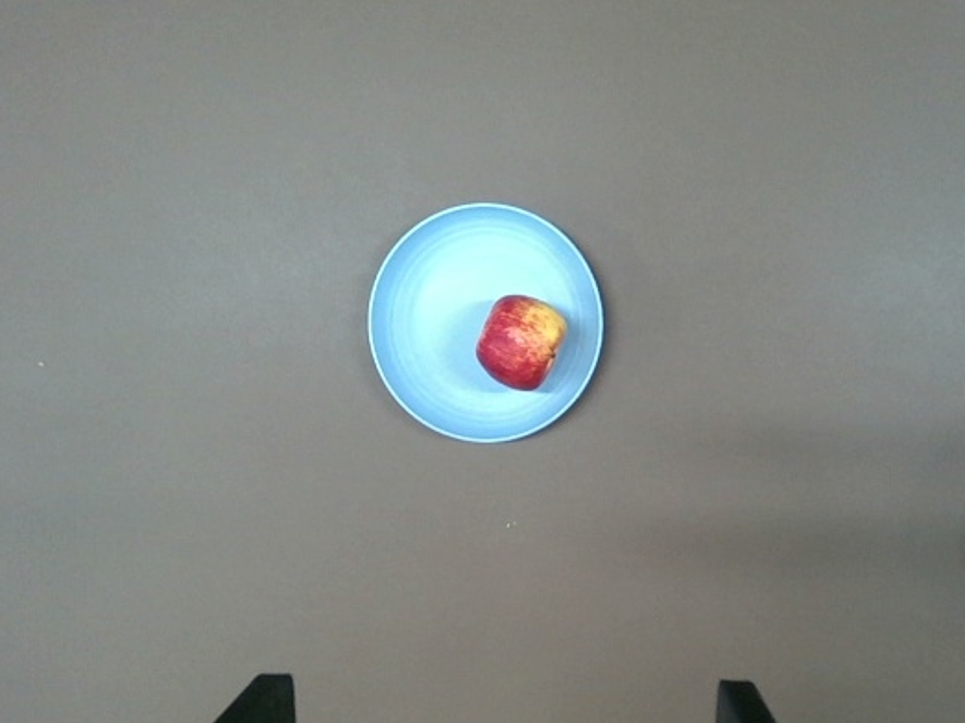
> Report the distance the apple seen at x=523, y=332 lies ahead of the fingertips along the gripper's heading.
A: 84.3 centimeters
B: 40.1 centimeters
B: 40.1 centimeters
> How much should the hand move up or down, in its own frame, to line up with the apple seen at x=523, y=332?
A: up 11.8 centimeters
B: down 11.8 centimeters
A: up 11.8 centimeters
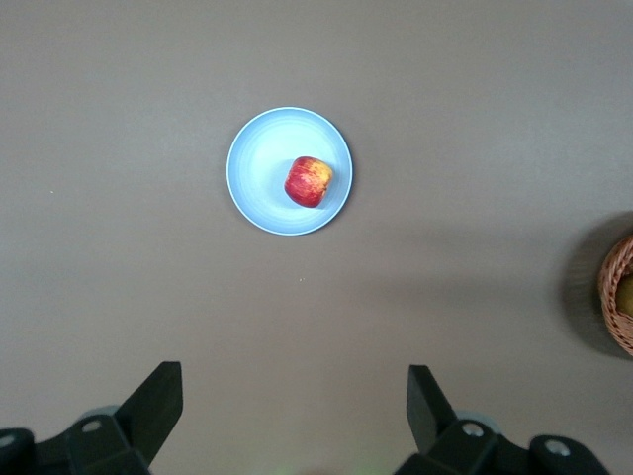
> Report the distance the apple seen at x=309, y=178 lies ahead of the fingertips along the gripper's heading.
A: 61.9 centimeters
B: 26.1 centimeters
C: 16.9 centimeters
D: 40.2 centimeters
D: 40.2 centimeters
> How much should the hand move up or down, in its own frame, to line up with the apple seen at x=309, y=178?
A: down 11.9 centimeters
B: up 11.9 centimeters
B: up 11.9 centimeters
